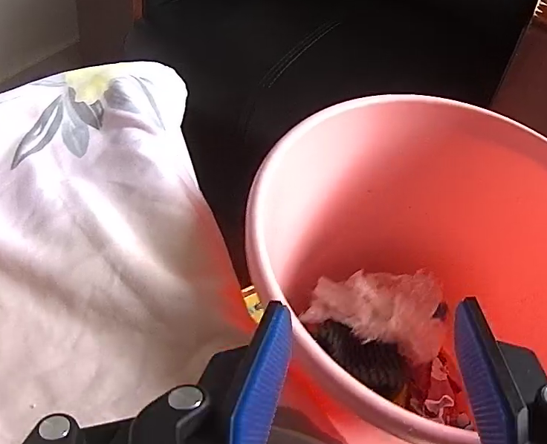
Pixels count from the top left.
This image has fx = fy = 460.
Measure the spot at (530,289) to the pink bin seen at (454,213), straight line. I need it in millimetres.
83
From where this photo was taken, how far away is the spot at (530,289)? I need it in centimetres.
29.7
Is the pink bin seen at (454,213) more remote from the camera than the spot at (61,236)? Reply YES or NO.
YES
